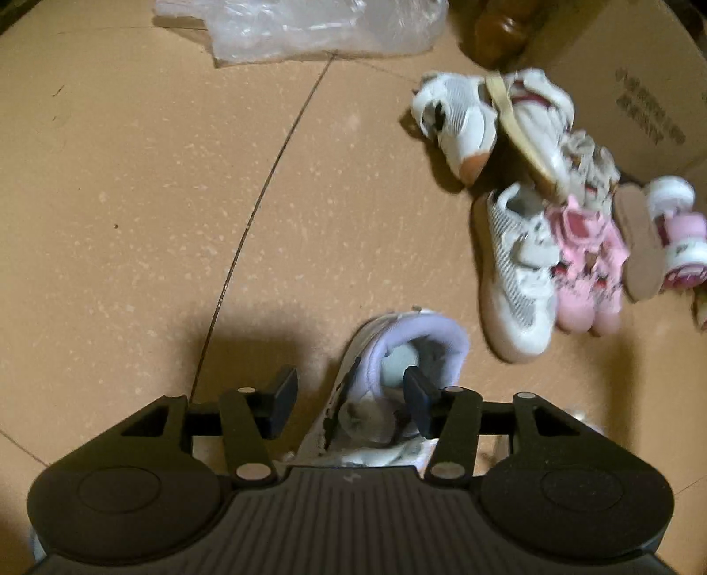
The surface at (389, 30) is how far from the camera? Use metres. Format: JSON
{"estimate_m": 0.314}
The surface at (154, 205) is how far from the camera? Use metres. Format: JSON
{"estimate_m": 0.223}
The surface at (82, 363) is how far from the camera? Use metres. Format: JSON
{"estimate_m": 0.177}
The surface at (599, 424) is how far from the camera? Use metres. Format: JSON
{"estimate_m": 0.276}
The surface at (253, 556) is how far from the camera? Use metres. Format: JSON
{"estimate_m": 0.037}
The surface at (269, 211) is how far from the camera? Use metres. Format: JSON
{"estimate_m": 0.246}
